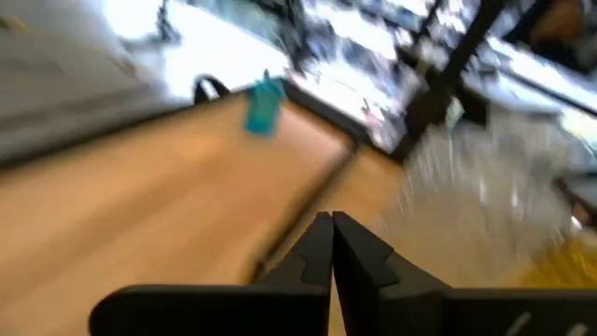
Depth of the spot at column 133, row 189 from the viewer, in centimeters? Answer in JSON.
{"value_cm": 37.5}
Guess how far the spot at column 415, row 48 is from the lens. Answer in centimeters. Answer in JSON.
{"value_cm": 105.0}
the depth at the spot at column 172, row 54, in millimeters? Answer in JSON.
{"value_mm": 2619}
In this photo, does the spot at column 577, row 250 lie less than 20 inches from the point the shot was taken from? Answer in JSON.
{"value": true}
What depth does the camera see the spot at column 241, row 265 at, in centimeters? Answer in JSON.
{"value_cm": 34.4}
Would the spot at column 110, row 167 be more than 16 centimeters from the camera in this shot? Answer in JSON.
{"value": true}
